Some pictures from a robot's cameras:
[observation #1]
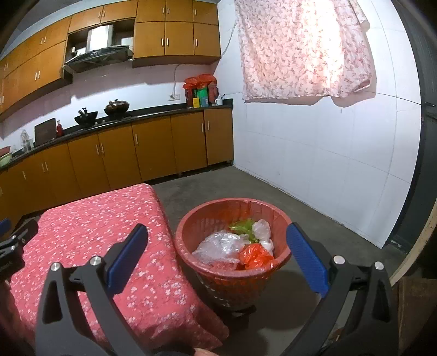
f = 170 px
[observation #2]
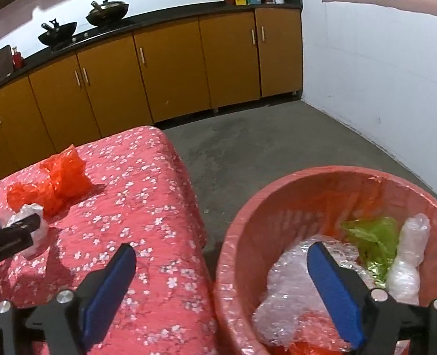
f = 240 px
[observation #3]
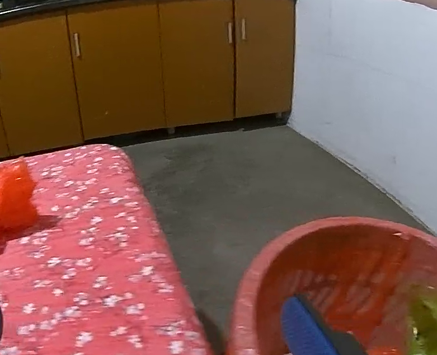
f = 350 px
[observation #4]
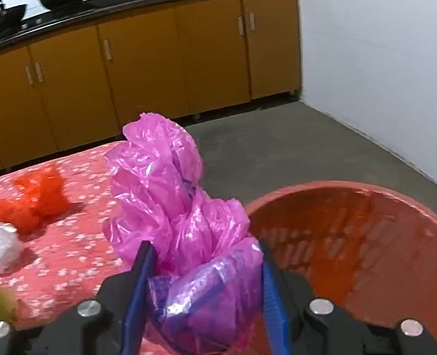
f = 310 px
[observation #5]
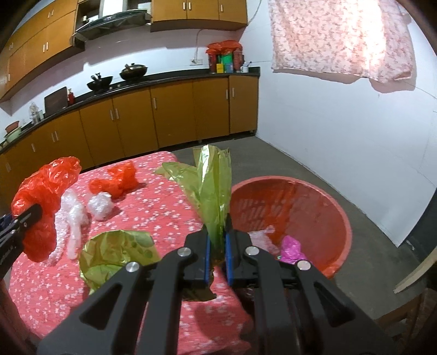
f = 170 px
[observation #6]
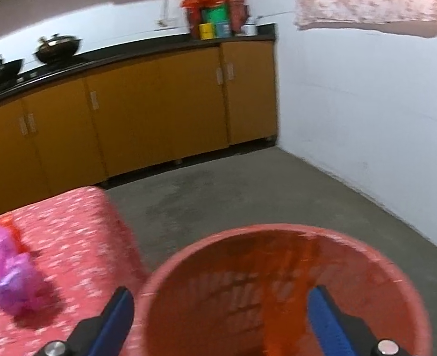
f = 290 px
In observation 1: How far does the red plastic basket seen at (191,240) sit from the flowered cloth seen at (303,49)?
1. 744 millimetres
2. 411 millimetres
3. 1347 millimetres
3. 1347 millimetres
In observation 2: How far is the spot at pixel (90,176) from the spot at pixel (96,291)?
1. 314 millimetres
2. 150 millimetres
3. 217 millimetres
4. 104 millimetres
1. 314 millimetres
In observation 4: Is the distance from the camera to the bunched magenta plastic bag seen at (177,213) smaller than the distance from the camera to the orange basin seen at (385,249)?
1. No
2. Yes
2. Yes
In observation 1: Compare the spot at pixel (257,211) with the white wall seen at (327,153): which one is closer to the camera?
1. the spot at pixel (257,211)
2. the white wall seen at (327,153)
1. the spot at pixel (257,211)
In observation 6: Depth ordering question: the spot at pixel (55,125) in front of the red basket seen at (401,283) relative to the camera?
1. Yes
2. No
2. No
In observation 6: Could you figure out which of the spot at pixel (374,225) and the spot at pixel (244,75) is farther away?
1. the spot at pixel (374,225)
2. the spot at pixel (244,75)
2. the spot at pixel (244,75)
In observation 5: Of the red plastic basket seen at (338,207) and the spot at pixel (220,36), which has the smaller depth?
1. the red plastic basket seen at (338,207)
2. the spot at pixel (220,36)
1. the red plastic basket seen at (338,207)
